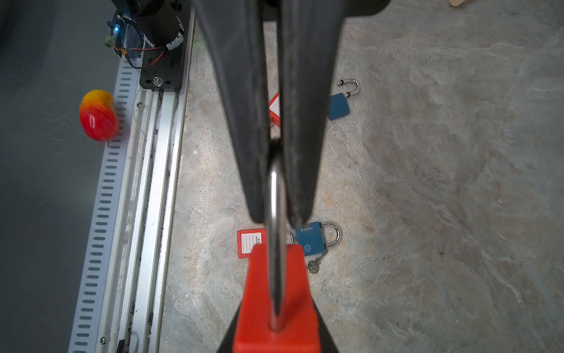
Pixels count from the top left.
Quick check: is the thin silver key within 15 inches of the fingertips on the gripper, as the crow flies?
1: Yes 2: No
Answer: 1
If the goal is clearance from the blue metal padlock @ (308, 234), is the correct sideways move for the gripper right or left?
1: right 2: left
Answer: 2
